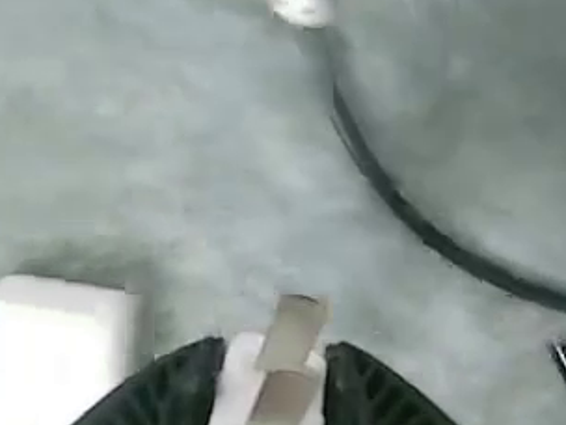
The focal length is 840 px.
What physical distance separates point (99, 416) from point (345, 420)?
3.3 centimetres

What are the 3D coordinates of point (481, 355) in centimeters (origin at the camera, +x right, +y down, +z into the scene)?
(4.5, 3.3, 19.3)

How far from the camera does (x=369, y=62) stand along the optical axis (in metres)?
0.18

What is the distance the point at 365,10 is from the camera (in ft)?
0.57

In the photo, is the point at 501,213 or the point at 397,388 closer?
the point at 397,388

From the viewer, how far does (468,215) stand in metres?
0.18

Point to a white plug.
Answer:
(263, 414)

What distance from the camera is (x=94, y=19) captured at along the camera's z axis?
177 mm

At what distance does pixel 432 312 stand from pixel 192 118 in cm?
6.9

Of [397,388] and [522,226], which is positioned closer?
[397,388]

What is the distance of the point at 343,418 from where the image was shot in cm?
11.5

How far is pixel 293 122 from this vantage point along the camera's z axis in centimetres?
18.1

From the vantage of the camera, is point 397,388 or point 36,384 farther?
point 36,384

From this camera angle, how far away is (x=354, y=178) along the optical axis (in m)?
0.18

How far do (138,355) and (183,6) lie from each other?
0.262ft

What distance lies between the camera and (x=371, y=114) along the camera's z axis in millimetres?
179

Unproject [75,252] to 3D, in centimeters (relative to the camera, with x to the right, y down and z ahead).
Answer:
(-4.7, 0.9, 19.2)

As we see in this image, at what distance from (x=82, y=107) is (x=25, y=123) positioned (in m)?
0.01
